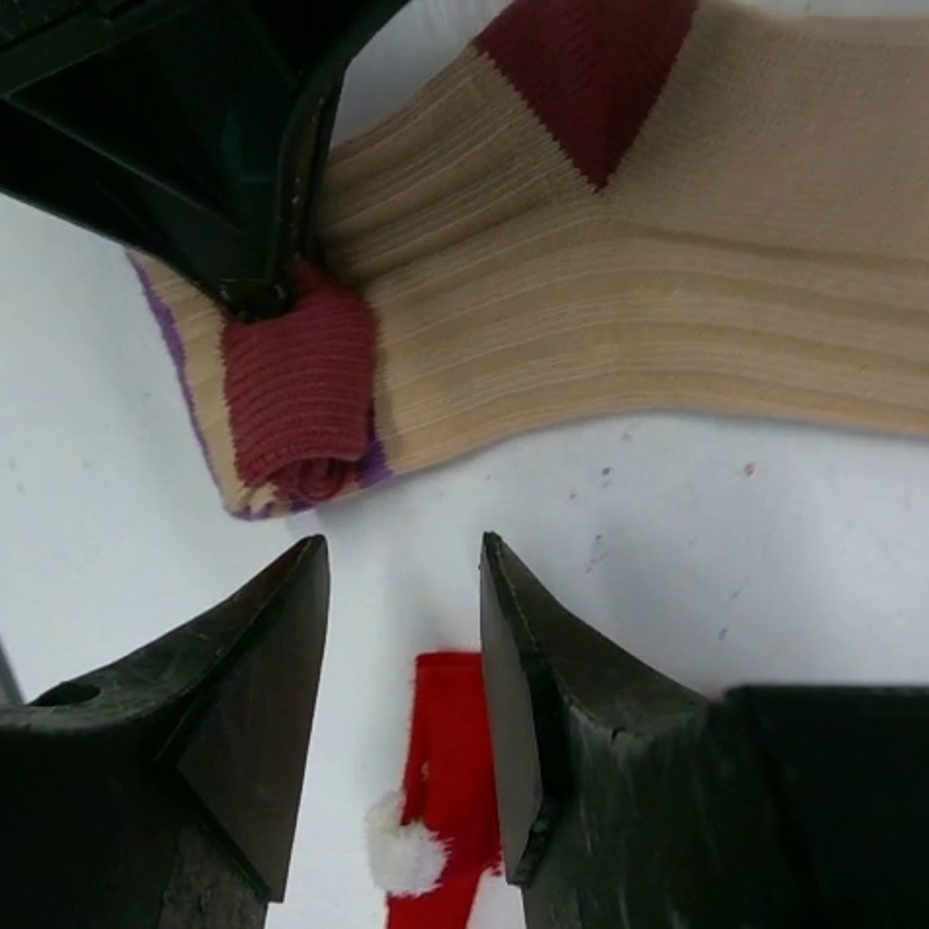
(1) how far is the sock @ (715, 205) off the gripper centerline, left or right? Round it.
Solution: right 6cm
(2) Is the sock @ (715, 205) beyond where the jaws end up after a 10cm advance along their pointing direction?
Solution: no
